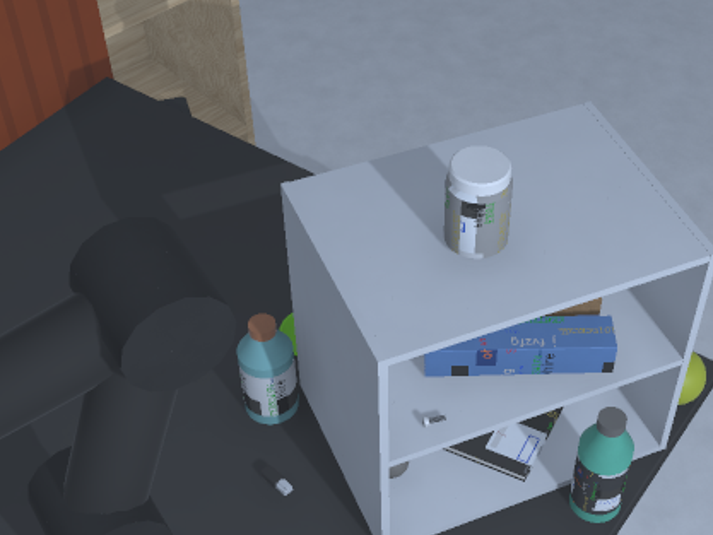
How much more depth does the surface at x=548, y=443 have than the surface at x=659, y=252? ~0.22 m
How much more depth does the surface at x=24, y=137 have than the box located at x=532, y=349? ~0.58 m
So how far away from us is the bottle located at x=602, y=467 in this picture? ~1.22 m
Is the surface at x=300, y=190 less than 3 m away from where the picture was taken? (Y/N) Y
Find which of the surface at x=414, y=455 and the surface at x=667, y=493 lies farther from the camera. The surface at x=667, y=493
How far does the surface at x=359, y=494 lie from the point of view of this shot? ~1.29 m
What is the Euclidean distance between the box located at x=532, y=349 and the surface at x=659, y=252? ~0.16 m
